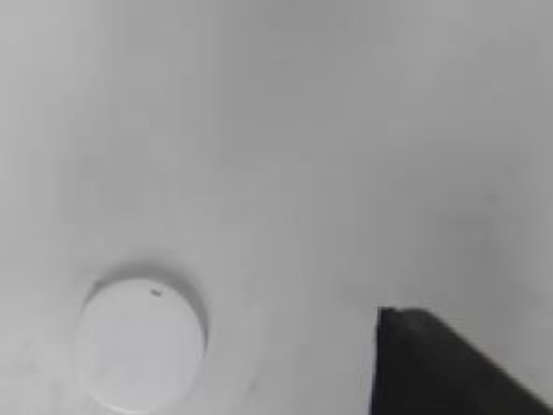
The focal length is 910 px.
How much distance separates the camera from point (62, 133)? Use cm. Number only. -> 26.0
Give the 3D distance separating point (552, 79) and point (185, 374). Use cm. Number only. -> 13.3
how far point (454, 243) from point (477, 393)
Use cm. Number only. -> 17.4
